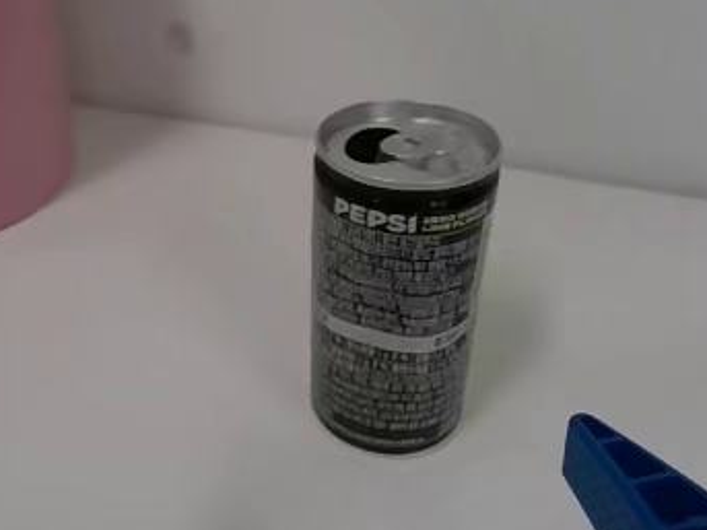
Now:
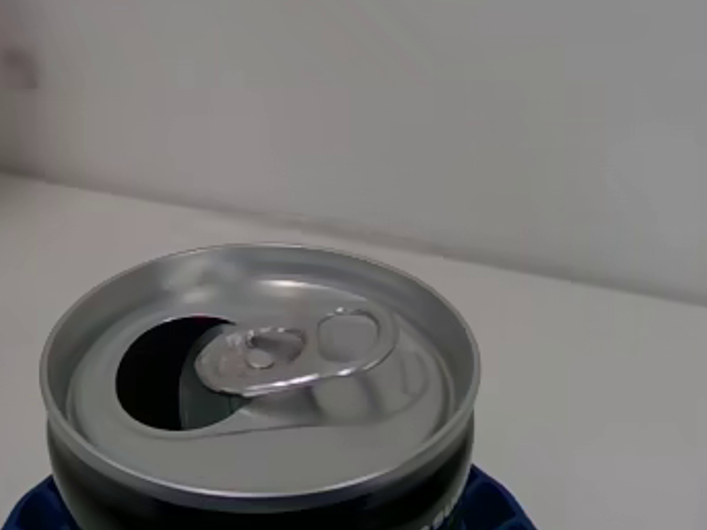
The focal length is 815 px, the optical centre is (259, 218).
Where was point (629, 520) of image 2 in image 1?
[618, 328]
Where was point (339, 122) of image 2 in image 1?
[414, 62]
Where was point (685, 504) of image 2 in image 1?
[667, 321]
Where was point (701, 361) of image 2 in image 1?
out of view
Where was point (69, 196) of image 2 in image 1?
[212, 131]
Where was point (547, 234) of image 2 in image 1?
[586, 145]
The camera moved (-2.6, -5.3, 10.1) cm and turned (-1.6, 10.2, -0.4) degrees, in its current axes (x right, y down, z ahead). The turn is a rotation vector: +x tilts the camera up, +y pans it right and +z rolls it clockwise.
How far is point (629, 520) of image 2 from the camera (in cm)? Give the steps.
Match in image 1: (618, 328)
Lens distortion: small
Corrected for the turn = (618, 328) rotated by (1.6, -10.2, 0.4) degrees = (454, 301)
Shift in y = 301 − 520 = -219 px
Pixels from centre = 301 − 218 = 83 px
Depth = (focal length × move down − pixels from centre × move ahead) ÷ shift = (815 × (-5.3) − 83 × 10.1) ÷ (-219) = (-4319.5 − 838.3) ÷ (-219) = -5157.8 ÷ (-219) = 23.6 cm
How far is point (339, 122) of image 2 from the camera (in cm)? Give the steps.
Match in image 1: (414, 62)
Lens distortion: small
Corrected for the turn = (414, 62) rotated by (1.6, -10.2, 0.4) degrees = (269, 42)
Shift in y = 42 − 122 = -80 px
Pixels from centre = 42 − 218 = -176 px
Depth = (focal length × move down − pixels from centre × move ahead) ÷ shift = (815 × (-5.3) − (-176) × 10.1) ÷ (-80) = (-4319.5 − (-1777.6)) ÷ (-80) = -2541.9 ÷ (-80) = 31.8 cm
